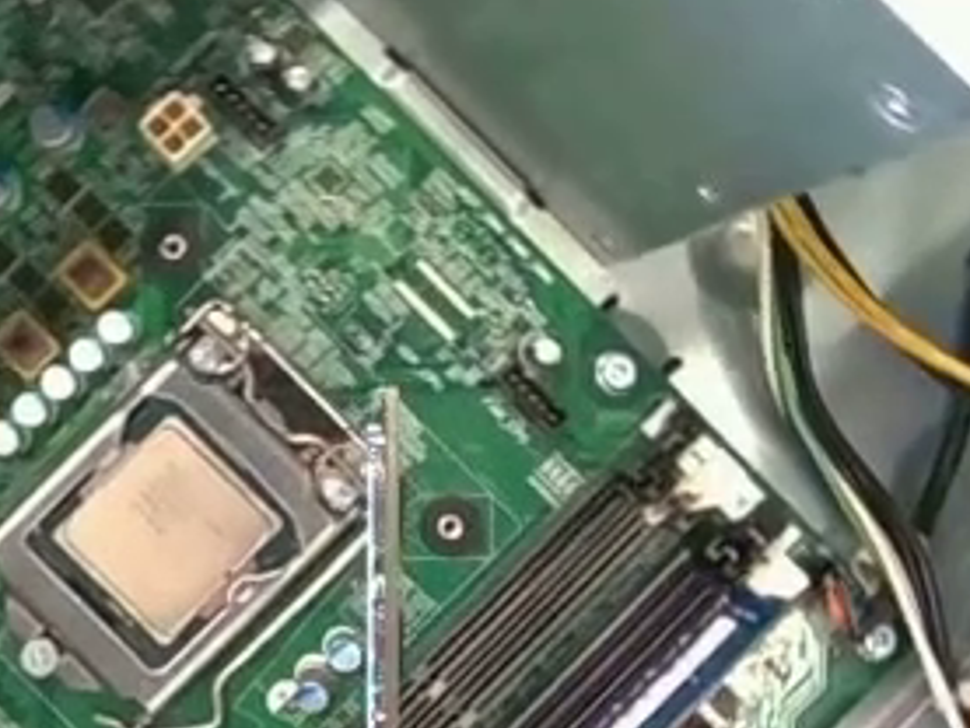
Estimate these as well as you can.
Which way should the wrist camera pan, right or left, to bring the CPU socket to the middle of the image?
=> left
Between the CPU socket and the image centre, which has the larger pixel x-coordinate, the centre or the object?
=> the centre
